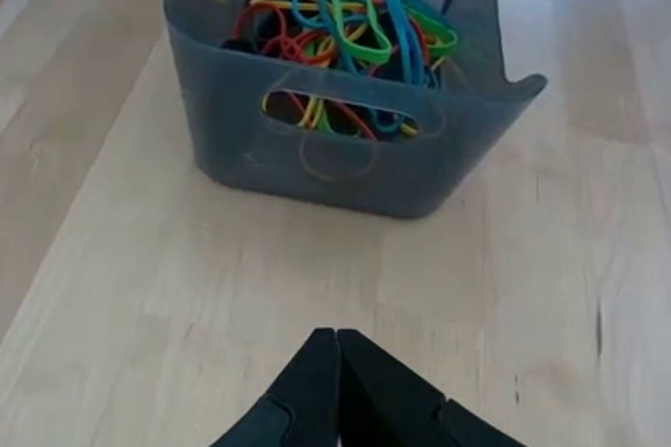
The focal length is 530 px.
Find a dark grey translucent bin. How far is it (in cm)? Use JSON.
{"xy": [262, 156], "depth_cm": 22.1}
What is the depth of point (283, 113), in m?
0.21
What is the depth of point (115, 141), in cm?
25.6
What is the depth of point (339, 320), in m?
0.22
